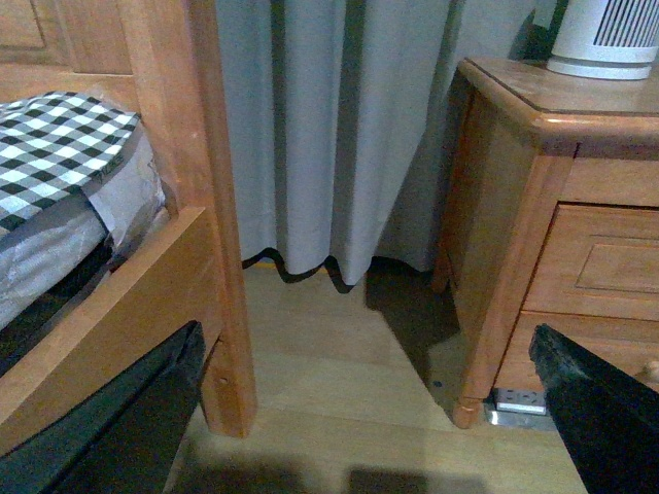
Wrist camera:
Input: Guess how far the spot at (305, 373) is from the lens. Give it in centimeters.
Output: 74.1 cm
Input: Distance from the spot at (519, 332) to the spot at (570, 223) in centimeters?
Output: 15.8 cm
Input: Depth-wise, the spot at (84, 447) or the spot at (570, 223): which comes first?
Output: The spot at (84, 447)
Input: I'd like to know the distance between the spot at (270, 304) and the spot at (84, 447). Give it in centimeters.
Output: 84.8 cm
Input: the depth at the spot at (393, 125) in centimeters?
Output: 77.5 cm
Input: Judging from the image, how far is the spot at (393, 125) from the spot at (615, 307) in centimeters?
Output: 47.6 cm
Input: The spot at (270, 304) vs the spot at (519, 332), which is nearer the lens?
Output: The spot at (519, 332)
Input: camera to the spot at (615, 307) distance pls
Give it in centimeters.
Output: 48.2 cm
